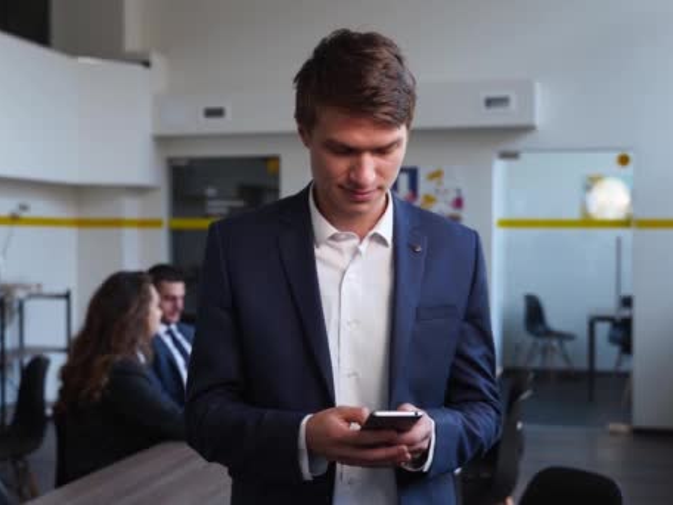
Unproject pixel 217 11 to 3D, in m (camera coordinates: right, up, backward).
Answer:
(-1.05, 2.14, -8.29)

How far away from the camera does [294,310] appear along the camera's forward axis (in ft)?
4.68

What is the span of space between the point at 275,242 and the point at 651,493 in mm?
4944

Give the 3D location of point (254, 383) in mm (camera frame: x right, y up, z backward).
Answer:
(-126, -201, -1439)

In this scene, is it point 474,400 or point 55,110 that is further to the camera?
point 55,110

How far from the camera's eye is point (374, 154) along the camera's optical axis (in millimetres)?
1384

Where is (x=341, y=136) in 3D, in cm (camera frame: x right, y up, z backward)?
(1, 17, -137)

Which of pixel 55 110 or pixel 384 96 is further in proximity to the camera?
pixel 55 110

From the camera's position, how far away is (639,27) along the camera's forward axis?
743 cm

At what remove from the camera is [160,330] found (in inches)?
166

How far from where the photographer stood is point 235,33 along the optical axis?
27.0 ft

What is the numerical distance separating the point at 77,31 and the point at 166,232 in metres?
2.11

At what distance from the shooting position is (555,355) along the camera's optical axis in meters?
10.2

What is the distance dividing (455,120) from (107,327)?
449 cm

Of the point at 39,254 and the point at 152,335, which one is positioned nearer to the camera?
the point at 152,335

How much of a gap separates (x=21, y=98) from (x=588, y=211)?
5.85m

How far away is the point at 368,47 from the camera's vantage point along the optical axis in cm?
137

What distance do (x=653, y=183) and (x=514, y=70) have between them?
4.68 feet

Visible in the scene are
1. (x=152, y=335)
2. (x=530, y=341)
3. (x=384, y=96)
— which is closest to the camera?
(x=384, y=96)

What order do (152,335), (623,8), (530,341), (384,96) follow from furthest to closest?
(530,341) > (623,8) > (152,335) > (384,96)

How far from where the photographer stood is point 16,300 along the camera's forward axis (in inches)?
296

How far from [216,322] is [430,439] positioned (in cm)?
37

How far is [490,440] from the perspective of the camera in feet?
4.89
